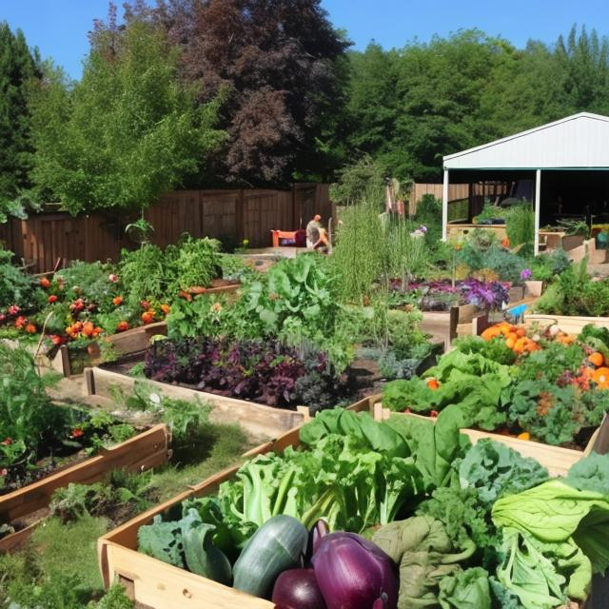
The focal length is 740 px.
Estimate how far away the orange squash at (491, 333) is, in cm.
731.2
